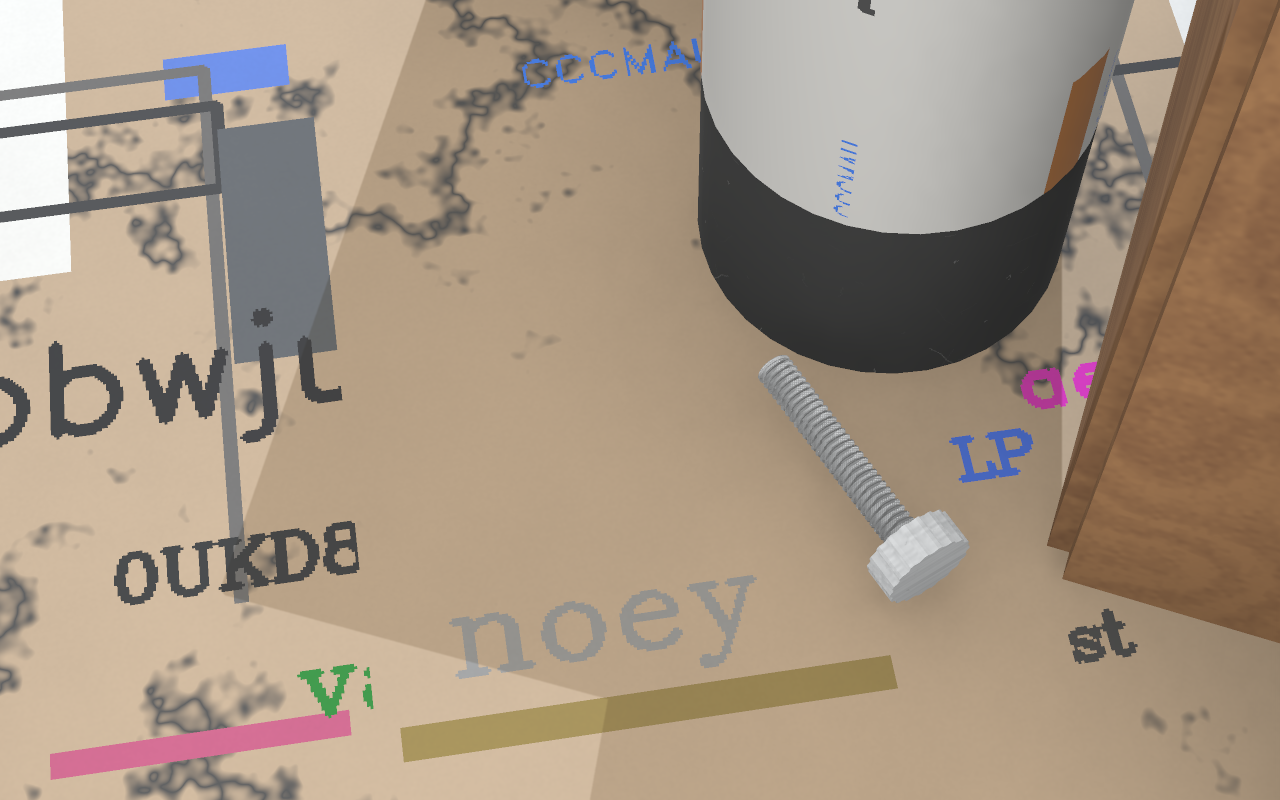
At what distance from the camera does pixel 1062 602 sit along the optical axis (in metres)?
0.327

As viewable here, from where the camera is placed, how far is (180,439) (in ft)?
1.121

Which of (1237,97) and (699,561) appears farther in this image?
(699,561)

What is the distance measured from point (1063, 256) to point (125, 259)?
0.503 ft

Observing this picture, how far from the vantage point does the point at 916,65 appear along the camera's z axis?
278mm

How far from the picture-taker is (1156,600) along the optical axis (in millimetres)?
325

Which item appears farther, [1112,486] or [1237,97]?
[1112,486]

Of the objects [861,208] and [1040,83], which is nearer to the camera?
[1040,83]

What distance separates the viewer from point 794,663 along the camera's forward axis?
1.058 feet

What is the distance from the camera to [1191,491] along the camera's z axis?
295 mm

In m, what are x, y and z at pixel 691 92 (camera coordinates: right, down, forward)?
(0.009, -0.053, 0.374)

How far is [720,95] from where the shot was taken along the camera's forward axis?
313 millimetres

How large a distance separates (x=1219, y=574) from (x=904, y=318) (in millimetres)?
60

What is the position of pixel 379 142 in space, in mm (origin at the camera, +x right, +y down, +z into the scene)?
(-44, -43, 369)

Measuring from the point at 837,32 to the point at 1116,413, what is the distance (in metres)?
0.064

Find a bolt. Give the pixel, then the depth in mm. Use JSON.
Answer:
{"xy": [902, 536], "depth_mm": 317}

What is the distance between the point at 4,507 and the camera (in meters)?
0.336

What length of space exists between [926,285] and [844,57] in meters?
0.054
